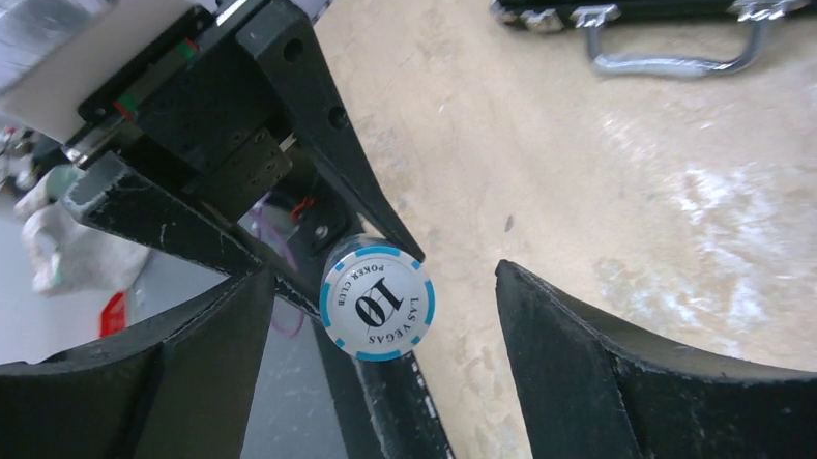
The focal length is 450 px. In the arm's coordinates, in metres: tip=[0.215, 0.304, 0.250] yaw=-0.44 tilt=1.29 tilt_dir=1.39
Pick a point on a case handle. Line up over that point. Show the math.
Case handle: pixel (760, 10)
Going straight down, the gripper lands at: (394, 299)
Offset right in the image ≈ 0.136 m
Offset up in the image ≈ 0.183 m
Image right, in the arm's axes = (cos(yaw), sin(yaw)) = (cos(-0.44), sin(-0.44)) = (0.905, -0.426)
Image up, in the arm's axes = (-sin(yaw), cos(yaw)) = (0.426, 0.905)
Move = offset right × image right + offset up × image up = 0.136 × (0.905, -0.426) + 0.183 × (0.426, 0.905) = (0.201, 0.108) m
Target = tip + move = (0.215, 0.304) + (0.201, 0.108) = (0.416, 0.412) m
Length of the move = √(0.201² + 0.108²) = 0.228 m
Already lined up (within 0.02 m)? 0.228 ≥ 0.02, so no
